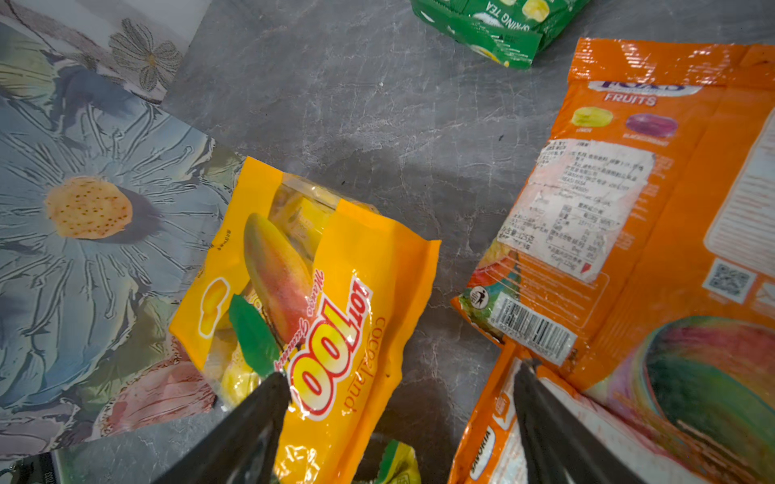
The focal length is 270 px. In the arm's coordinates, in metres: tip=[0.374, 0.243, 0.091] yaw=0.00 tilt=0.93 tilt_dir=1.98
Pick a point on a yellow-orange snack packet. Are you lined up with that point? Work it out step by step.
Yellow-orange snack packet: at (305, 299)
Spot straight below the gripper: (458, 369)
Error right in the image ≈ -0.066 m
Error up in the image ≈ 0.035 m
Image right, in the arm's axes = (cos(yaw), sin(yaw)) = (cos(0.00), sin(0.00)) = (1.000, 0.000)
Image up, in the arm's axes = (-sin(yaw), cos(yaw)) = (0.000, 1.000)
Move = error right × image right + error up × image up = -0.066 × (1.000, 0.000) + 0.035 × (0.000, 1.000) = (-0.066, 0.035) m
New position = tip + move = (0.374, 0.243) + (-0.066, 0.035) = (0.308, 0.278) m
Distance to move = √((-0.066)² + 0.035²) = 0.075 m
Lined up (within 0.02 m)? 0.075 ≥ 0.02, so no
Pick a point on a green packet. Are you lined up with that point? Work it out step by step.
Green packet: at (507, 31)
Spot straight below the gripper: (458, 369)
Error right in the image ≈ 0.056 m
Error up in the image ≈ 0.178 m
Image right, in the arm's axes = (cos(yaw), sin(yaw)) = (cos(0.00), sin(0.00)) = (1.000, 0.000)
Image up, in the arm's axes = (-sin(yaw), cos(yaw)) = (0.000, 1.000)
Move = error right × image right + error up × image up = 0.056 × (1.000, 0.000) + 0.178 × (0.000, 1.000) = (0.056, 0.178) m
New position = tip + move = (0.374, 0.243) + (0.056, 0.178) = (0.430, 0.421) m
Distance to move = √(0.056² + 0.178²) = 0.187 m
Lined up (within 0.02 m)? 0.187 ≥ 0.02, so no
